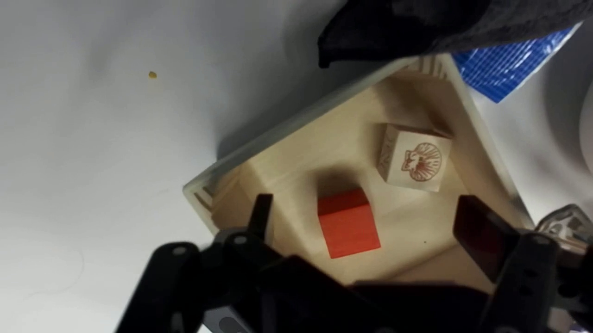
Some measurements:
Depth to the surface at (49, 295), please. Measure in m. Number only.
0.243
What distance separates the surface at (1, 255) from the camera in m? Number only.
0.237
How far away does the surface at (562, 33) sit from the point where this was shot in m? Number only.
0.163
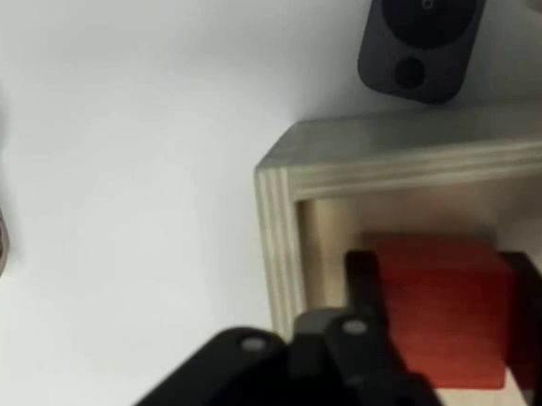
Depth to the surface at (19, 99), please. Measure in m. Number only.
0.318
What distance separates the surface at (213, 206) from the camera in m? Number only.
0.319
How far away does the surface at (16, 48) sit from the point where this was shot in m? Number only.
0.313
